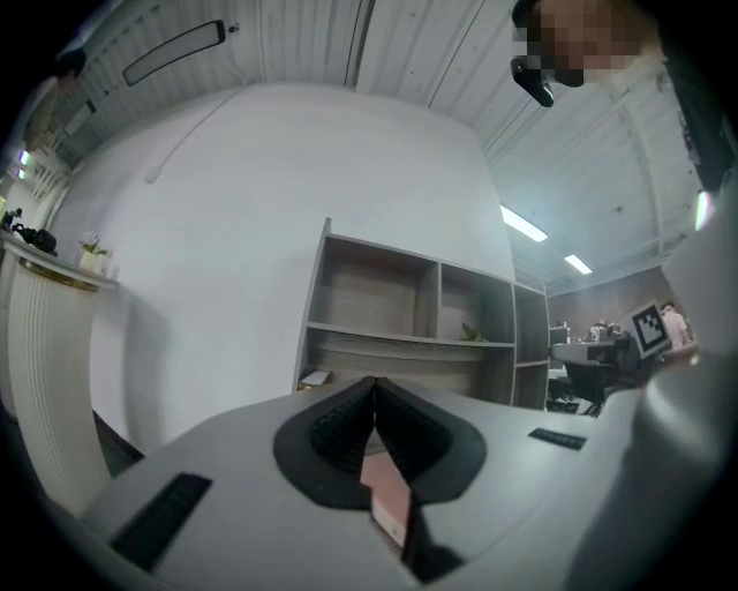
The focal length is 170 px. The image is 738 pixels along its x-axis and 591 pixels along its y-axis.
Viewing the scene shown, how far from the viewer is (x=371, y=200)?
0.61 m

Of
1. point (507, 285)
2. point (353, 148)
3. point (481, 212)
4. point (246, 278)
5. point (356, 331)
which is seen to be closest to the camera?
point (356, 331)

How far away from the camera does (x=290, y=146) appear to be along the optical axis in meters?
0.60

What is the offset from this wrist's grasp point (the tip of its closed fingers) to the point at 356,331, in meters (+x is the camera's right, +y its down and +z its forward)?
(-0.037, 0.025, 0.252)

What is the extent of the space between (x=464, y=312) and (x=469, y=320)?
1.54 inches

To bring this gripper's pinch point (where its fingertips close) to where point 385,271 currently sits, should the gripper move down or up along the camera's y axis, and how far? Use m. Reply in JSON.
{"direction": "up", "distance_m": 0.126}

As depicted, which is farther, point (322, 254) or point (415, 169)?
point (415, 169)

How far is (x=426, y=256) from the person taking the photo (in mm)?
443

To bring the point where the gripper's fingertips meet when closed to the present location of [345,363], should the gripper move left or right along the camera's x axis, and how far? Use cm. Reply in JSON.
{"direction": "left", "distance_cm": 7.8}

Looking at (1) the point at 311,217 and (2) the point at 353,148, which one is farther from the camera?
(2) the point at 353,148

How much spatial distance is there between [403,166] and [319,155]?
0.38 m

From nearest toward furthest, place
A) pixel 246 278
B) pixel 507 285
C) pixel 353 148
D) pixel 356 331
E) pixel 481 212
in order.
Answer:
1. pixel 356 331
2. pixel 246 278
3. pixel 507 285
4. pixel 353 148
5. pixel 481 212

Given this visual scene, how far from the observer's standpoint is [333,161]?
623mm

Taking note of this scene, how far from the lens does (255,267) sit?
1.543ft

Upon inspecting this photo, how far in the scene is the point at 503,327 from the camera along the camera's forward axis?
1.650 feet

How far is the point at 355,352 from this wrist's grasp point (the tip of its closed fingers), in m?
0.38

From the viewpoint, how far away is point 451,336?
1.803ft

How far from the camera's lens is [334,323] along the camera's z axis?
482mm

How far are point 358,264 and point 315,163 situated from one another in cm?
49.4

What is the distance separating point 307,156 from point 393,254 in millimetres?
607

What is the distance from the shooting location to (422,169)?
28.54 inches

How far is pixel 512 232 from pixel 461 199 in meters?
2.48

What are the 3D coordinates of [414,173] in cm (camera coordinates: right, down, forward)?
(20.4, -56.1, 70.1)

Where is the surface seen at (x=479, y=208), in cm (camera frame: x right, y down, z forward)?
(55.4, -44.1, 75.3)

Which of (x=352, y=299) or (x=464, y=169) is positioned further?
(x=464, y=169)

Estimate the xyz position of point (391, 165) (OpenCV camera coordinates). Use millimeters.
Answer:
(95, -586, 683)

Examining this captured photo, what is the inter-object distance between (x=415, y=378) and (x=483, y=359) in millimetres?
282
